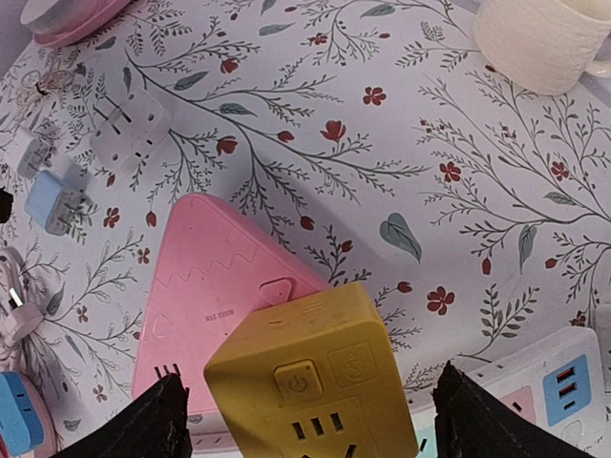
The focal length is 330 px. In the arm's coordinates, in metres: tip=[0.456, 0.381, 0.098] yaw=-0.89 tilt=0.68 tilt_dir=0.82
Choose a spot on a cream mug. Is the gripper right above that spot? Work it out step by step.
Cream mug: at (541, 43)
Spot straight below the gripper: (311, 393)
Error right in the image ~ 0.154 m
Error up in the image ~ 0.179 m
Image right, in the arm's axes = (cos(yaw), sin(yaw)) = (cos(-0.89), sin(-0.89)) = (0.629, -0.777)
Image up, in the arm's axes = (-sin(yaw), cos(yaw)) = (0.777, 0.629)
Move = error right * image right + error up * image up = 0.154 * (0.629, -0.777) + 0.179 * (0.777, 0.629) = (0.236, -0.007) m
Goal = tip + move = (0.456, 0.381) + (0.236, -0.007) = (0.692, 0.374) m
Distance to move = sqrt(0.236**2 + (-0.007)**2) = 0.236 m
Lined up (within 0.02 m)? 0.236 >= 0.02, so no
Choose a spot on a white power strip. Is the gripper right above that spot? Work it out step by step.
White power strip: at (550, 382)
Spot straight below the gripper: (311, 393)
Error right in the image ~ 0.126 m
Error up in the image ~ -0.026 m, ignoring height (the point only appears above the landing spot because of the viewpoint)
Image right, in the arm's axes = (cos(yaw), sin(yaw)) = (cos(-0.89), sin(-0.89)) = (0.629, -0.777)
Image up, in the arm's axes = (-sin(yaw), cos(yaw)) = (0.777, 0.629)
Move = error right * image right + error up * image up = 0.126 * (0.629, -0.777) + (-0.026) * (0.777, 0.629) = (0.059, -0.114) m
Goal = tip + move = (0.456, 0.381) + (0.059, -0.114) = (0.515, 0.267) m
Distance to move = sqrt(0.059**2 + (-0.114)**2) = 0.128 m
Lined up (within 0.02 m)? 0.128 >= 0.02, so no
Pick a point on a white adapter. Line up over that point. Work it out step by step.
White adapter: at (26, 155)
Spot straight below the gripper: (311, 393)
Error right in the image ~ -0.271 m
Error up in the image ~ 0.151 m
Image right, in the arm's axes = (cos(yaw), sin(yaw)) = (cos(-0.89), sin(-0.89)) = (0.629, -0.777)
Image up, in the arm's axes = (-sin(yaw), cos(yaw)) = (0.777, 0.629)
Move = error right * image right + error up * image up = -0.271 * (0.629, -0.777) + 0.151 * (0.777, 0.629) = (-0.053, 0.306) m
Goal = tip + move = (0.456, 0.381) + (-0.053, 0.306) = (0.403, 0.687) m
Distance to move = sqrt((-0.053)**2 + 0.306**2) = 0.311 m
Lined up to begin with (within 0.02 m)? 0.311 >= 0.02, so no
